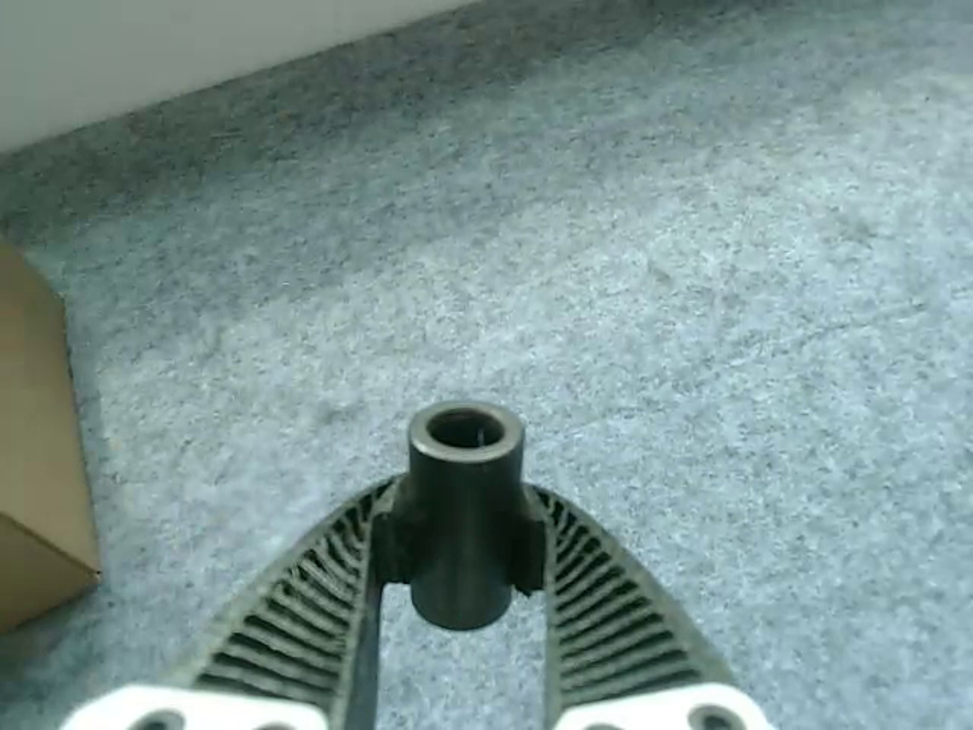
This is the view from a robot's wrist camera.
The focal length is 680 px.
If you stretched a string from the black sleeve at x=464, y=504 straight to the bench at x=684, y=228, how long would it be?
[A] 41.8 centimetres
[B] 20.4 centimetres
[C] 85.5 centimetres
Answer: [B] 20.4 centimetres
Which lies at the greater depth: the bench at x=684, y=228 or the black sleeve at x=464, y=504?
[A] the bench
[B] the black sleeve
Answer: [A] the bench
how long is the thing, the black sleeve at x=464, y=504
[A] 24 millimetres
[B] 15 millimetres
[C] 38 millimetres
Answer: [C] 38 millimetres
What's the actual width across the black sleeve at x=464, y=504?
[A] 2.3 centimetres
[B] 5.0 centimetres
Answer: [A] 2.3 centimetres
